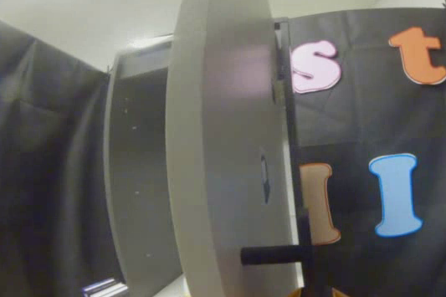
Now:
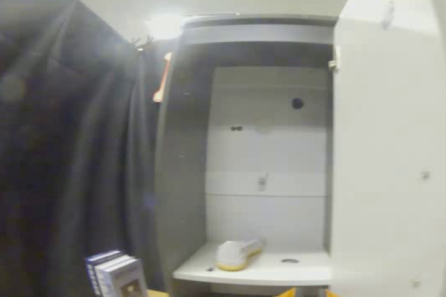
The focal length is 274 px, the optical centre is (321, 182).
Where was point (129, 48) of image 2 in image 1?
[104, 79]
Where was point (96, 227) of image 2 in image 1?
[96, 259]
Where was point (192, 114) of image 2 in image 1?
[146, 147]
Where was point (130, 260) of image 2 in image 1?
[123, 288]
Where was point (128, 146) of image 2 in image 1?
hidden
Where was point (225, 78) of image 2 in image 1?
hidden
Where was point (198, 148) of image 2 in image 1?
[162, 177]
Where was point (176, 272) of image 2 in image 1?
out of view
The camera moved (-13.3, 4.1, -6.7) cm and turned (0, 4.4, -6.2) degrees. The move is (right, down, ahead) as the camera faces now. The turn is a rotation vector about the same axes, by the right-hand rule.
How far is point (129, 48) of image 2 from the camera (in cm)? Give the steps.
In image 1: (104, 79)
Lens distortion: too large to triangulate
Depth ≈ 80.9 cm
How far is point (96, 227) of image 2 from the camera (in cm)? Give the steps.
In image 1: (96, 259)
Lens distortion: too large to triangulate
Depth ≈ 80.5 cm
